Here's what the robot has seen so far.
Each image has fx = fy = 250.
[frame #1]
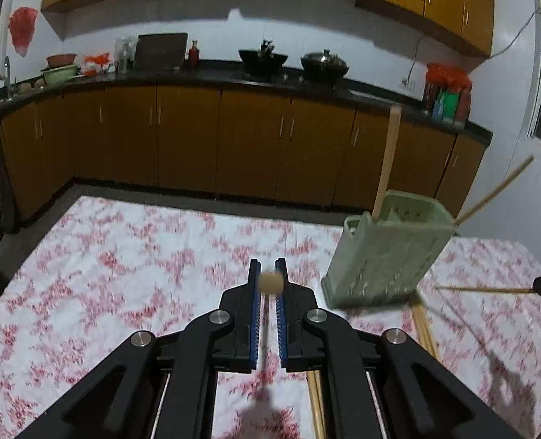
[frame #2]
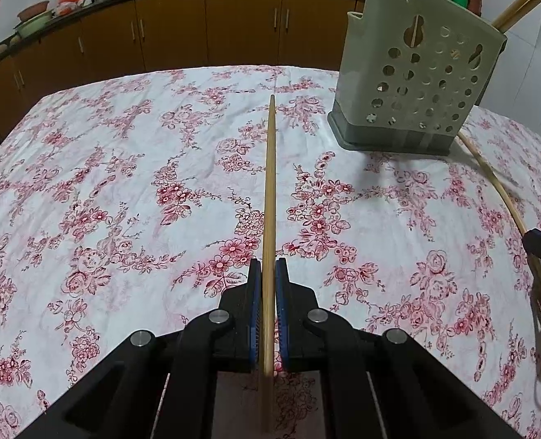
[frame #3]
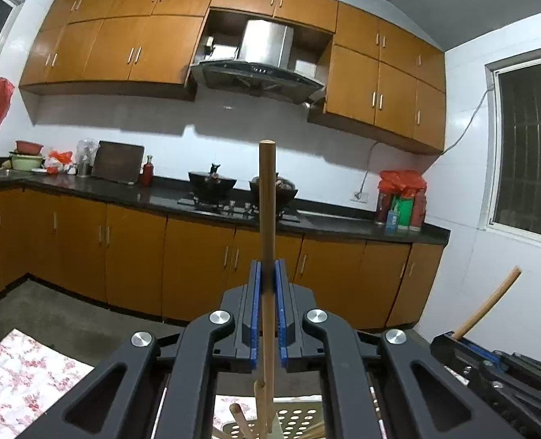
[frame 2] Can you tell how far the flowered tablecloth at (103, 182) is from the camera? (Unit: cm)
The flowered tablecloth at (103, 182) sits 16.5 cm from the camera.
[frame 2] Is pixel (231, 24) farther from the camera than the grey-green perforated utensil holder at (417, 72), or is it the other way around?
Of pixel (231, 24) and the grey-green perforated utensil holder at (417, 72), the camera is farther from pixel (231, 24).
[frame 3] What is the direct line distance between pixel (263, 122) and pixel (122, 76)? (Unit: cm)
Between pixel (263, 122) and pixel (122, 76), the distance is 110.8 cm.
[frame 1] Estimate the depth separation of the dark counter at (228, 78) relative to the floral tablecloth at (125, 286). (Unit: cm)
Relative to the camera, the dark counter at (228, 78) is deeper than the floral tablecloth at (125, 286) by 97.5 cm.
